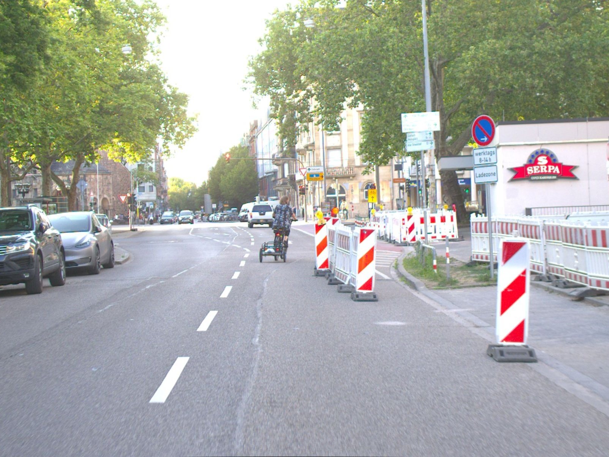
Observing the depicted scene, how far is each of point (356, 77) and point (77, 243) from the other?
120 ft

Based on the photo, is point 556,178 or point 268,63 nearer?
point 556,178

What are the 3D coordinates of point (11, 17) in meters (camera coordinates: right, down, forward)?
(-7.30, -5.23, 32.39)

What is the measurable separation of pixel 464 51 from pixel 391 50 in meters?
7.71

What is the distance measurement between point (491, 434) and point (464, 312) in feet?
33.1

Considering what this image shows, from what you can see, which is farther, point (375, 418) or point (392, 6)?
point (392, 6)

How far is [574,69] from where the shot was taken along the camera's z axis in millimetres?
62063

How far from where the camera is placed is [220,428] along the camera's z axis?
29.0ft

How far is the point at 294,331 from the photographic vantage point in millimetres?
15910

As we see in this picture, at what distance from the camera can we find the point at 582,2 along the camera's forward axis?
202 feet

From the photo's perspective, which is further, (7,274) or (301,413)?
(7,274)

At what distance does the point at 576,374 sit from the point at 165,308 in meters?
8.77

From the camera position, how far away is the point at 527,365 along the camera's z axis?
1264cm

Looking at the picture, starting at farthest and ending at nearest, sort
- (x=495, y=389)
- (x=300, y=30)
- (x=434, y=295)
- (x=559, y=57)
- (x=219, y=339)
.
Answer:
(x=300, y=30)
(x=559, y=57)
(x=434, y=295)
(x=219, y=339)
(x=495, y=389)

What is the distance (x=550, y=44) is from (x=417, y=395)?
159ft

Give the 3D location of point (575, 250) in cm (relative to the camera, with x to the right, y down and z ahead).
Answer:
(447, 35, 2161)

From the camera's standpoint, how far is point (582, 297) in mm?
20130

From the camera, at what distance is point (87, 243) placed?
31.8 metres

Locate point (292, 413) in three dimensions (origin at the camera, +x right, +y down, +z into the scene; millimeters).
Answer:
(-88, 1347, 9562)

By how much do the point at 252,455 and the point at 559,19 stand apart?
53.5 meters

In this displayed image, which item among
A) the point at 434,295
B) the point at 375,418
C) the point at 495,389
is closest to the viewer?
the point at 375,418

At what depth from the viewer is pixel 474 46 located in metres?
65.8

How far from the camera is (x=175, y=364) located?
1244 centimetres
